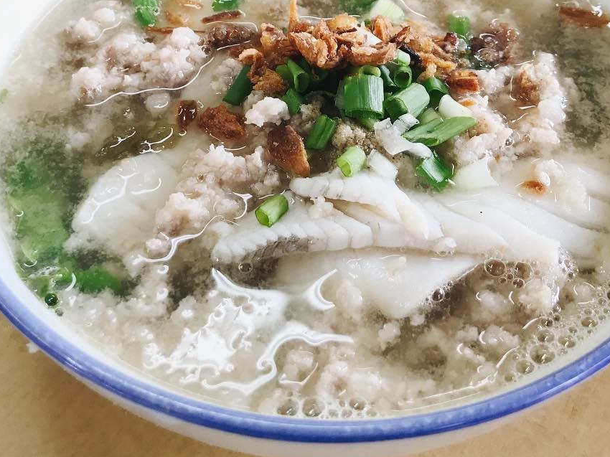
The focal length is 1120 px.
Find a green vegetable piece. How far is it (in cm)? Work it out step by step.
Pixel: (439, 130)
Edges: (405, 139), (476, 121)
Size in pixels = √((476 - 405)² + (139 - 121)²) = 73 px
Physical size ≈ 2.2 cm
Distance = focal length × physical size / size in pixels = 1120 × 2.2 / 73 = 33.8 cm
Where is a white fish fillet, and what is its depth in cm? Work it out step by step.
Pixel: (382, 276)
Edges: (278, 270), (474, 268)
Size in pixels = √((474 - 278)² + (270 - 268)²) = 196 px
Physical size ≈ 5.4 cm
Distance = focal length × physical size / size in pixels = 1120 × 5.4 / 196 = 30.9 cm
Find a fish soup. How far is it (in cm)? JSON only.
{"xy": [334, 163], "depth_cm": 32.7}
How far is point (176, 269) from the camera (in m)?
0.313
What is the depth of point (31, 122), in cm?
34.2
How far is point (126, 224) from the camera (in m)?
0.320
